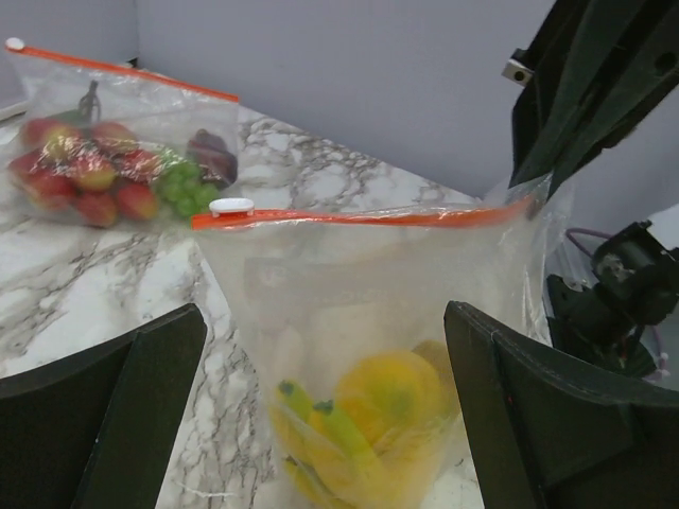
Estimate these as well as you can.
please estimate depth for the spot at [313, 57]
About 67.7 centimeters.
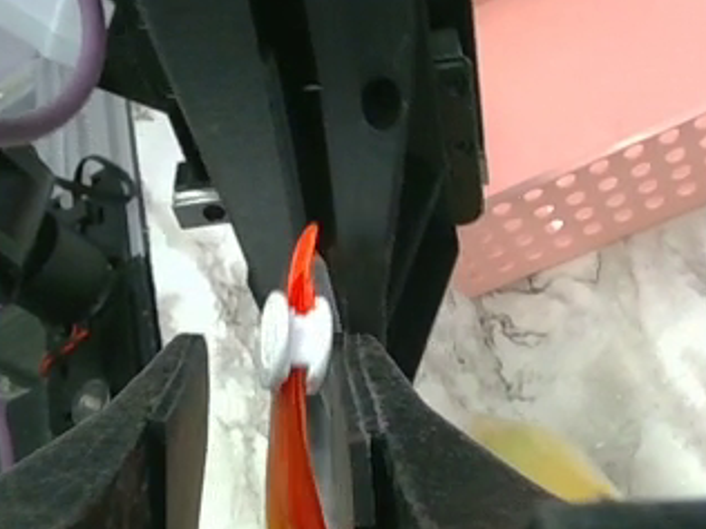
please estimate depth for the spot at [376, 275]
About 16.6 centimeters.
